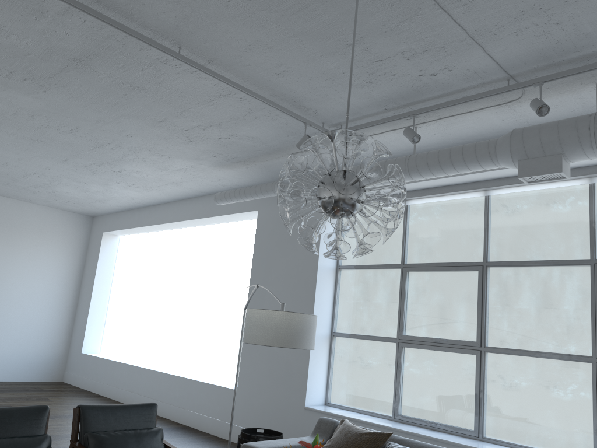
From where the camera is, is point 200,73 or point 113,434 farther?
point 200,73

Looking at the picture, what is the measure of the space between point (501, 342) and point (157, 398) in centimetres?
1233

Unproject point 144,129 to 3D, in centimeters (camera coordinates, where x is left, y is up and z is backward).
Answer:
(158, 97, -530)

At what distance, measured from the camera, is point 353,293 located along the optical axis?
1591 cm

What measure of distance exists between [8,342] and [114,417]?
6650 millimetres

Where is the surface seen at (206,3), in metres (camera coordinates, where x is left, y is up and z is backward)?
(0.55, 1.32, -3.11)

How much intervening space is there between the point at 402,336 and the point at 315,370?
1085 millimetres

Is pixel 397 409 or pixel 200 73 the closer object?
pixel 200 73

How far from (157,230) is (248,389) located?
13.1 ft

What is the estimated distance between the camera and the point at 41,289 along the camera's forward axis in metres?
9.69

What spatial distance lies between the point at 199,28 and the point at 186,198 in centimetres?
489

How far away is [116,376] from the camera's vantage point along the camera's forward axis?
8479mm

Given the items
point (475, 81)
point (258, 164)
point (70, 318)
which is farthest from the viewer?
point (70, 318)

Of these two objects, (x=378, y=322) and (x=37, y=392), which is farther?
(x=378, y=322)

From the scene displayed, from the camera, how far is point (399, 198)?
228 centimetres

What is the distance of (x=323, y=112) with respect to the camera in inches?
176

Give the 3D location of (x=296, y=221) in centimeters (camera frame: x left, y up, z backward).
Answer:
(1, 1, -219)

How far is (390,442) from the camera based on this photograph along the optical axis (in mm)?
3793

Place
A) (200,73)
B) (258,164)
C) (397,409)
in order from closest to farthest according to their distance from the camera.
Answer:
(200,73), (397,409), (258,164)

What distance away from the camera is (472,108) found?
4.10m

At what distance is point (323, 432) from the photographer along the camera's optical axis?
4217 mm

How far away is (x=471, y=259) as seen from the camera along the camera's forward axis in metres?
18.6

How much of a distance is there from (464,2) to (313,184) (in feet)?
4.99
